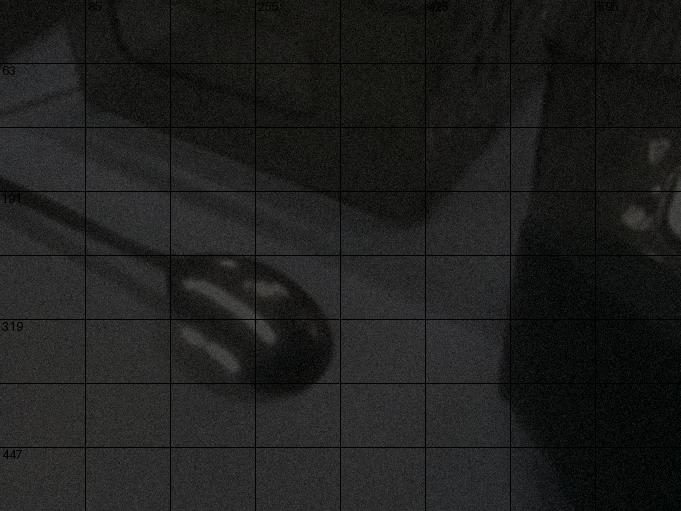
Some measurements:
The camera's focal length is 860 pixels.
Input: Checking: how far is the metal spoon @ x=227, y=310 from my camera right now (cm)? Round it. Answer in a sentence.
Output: Judging by eye, the metal spoon @ x=227, y=310 is 24 cm from the camera.
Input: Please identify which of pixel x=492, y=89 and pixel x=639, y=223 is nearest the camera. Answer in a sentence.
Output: From the camera's viewpoint, the closer of pixel x=492, y=89 and pixel x=639, y=223 is pixel x=639, y=223.
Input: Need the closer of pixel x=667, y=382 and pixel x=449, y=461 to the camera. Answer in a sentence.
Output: Weighing pixel x=667, y=382 against pixel x=449, y=461 for camera distance, the nearer is pixel x=667, y=382.
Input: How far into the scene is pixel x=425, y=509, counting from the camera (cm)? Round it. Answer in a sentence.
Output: The scene depth at pixel x=425, y=509 is 21 cm.
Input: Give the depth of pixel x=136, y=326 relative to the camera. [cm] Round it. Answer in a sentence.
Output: The distance from the camera to pixel x=136, y=326 is 25 cm.
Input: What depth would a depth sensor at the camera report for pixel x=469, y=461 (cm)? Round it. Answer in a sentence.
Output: The scene depth at pixel x=469, y=461 is 22 cm.
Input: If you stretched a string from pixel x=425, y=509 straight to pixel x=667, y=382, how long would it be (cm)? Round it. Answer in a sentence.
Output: Measured point to point, pixel x=425, y=509 and pixel x=667, y=382 are 14 cm apart.
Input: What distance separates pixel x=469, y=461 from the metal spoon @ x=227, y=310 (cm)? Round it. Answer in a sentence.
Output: distance from pixel x=469, y=461 to the metal spoon @ x=227, y=310 is roughly 7 cm
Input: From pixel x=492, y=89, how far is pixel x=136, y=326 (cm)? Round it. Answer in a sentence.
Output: In the real scene, pixel x=492, y=89 and pixel x=136, y=326 are separated by 14 cm, point to point.
